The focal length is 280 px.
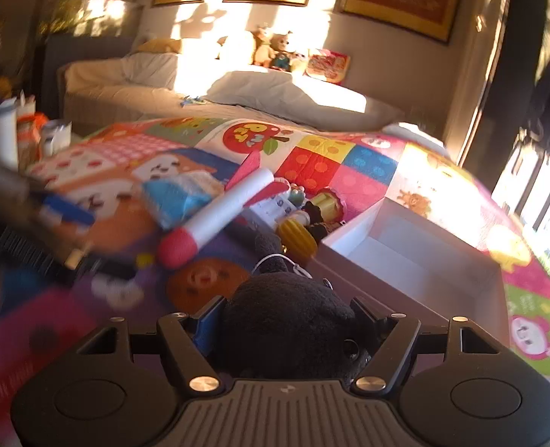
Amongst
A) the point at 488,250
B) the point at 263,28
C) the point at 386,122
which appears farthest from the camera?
the point at 263,28

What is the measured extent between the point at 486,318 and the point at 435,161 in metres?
0.416

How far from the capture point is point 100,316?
0.185m

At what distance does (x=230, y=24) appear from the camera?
159.0 cm

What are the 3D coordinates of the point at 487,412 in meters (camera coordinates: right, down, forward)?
(0.043, 0.038, 0.035)

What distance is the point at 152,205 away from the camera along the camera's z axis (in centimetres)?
29.1

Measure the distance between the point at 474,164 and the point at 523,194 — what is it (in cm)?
275.5

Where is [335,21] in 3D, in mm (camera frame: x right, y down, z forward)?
(345, -1220, 1352)

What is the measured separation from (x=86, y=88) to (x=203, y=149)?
172.8 centimetres

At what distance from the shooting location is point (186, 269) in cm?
25.4

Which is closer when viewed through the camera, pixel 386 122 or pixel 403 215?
pixel 403 215

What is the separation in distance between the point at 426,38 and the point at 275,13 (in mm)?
947

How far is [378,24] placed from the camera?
1263 millimetres

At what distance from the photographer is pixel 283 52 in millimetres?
1501

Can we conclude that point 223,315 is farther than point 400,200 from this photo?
No

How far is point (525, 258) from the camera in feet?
1.289

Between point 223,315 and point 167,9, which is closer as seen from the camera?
point 223,315

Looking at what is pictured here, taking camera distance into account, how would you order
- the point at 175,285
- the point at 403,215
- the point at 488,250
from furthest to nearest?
the point at 488,250 > the point at 403,215 > the point at 175,285

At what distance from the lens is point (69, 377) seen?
4.8 centimetres

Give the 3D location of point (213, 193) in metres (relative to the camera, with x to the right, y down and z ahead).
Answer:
(-0.069, -0.034, 0.309)

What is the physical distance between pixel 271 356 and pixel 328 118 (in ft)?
4.672

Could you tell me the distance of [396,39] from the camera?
4.124 ft

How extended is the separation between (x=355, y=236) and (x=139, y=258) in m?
0.237
